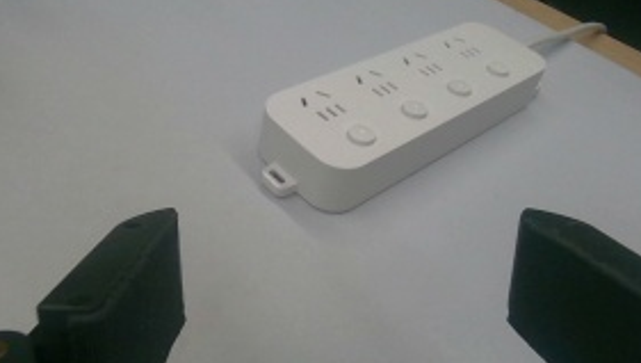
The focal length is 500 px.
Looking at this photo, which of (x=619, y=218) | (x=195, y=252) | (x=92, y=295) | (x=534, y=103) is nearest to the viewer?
(x=92, y=295)

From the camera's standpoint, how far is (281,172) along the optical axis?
257 millimetres

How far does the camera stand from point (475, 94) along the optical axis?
300 millimetres

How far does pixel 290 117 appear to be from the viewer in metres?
0.254

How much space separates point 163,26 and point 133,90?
0.266 feet

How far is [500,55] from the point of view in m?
0.339

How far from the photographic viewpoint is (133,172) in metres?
0.250

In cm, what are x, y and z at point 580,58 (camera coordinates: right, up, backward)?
(21.4, 10.1, -42.7)

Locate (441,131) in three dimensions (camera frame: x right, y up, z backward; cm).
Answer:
(6.6, 2.7, -27.9)

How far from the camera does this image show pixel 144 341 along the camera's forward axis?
7.8cm

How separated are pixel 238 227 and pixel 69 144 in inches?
4.06

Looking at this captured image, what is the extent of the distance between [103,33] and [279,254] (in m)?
0.216

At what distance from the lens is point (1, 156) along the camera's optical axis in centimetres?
24.1

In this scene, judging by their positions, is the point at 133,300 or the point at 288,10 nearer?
the point at 133,300

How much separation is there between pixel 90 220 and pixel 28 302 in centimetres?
4.7

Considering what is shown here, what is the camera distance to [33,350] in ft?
0.205

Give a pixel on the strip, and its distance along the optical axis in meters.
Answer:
(402, 113), 0.273 meters

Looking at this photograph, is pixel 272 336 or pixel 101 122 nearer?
pixel 272 336
